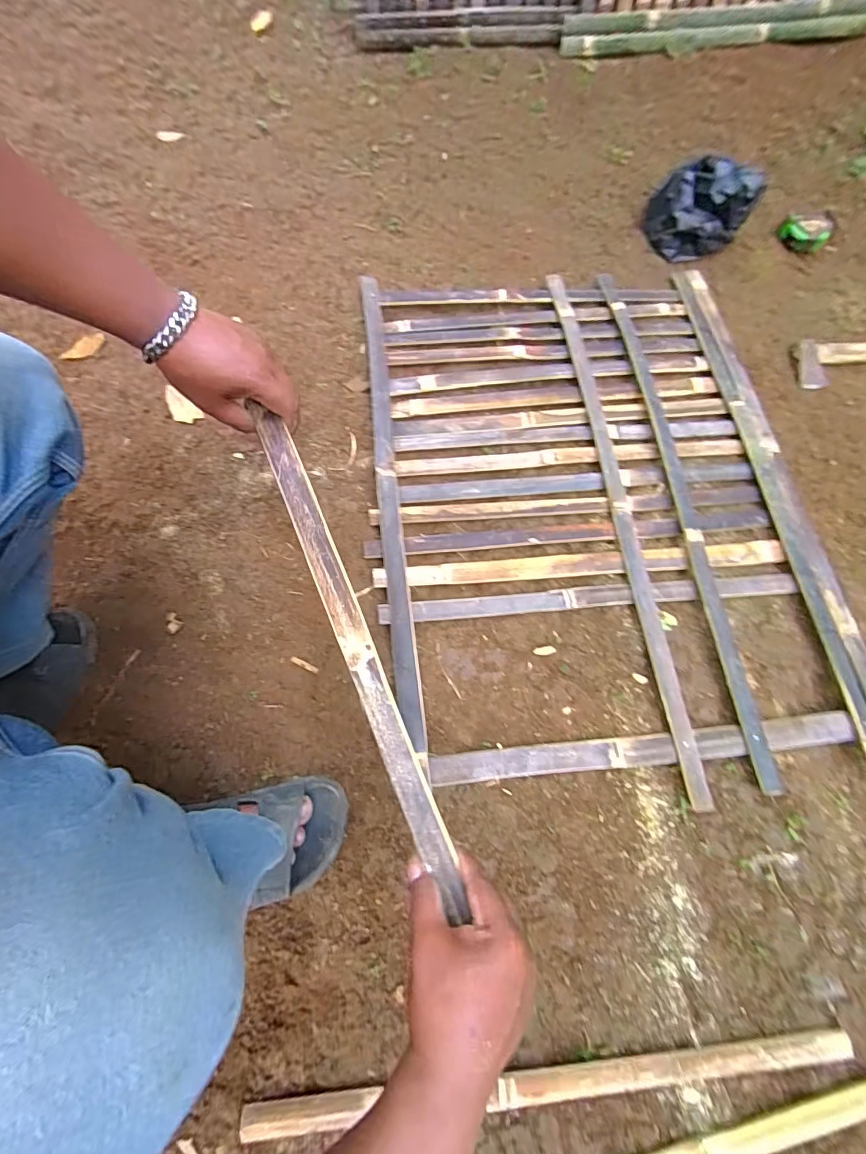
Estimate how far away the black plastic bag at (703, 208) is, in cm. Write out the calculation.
Endpoints: (732, 159), (663, 259)
Actual span ≈ 23.6 cm
Span in the image = √((732 − 663)² + (259 − 159)²) = 121 px
Focal length ≈ 460 px
Depth = focal length × actual span ÷ span in the image = 460 × 23.6 ÷ 121 = 89.7 cm
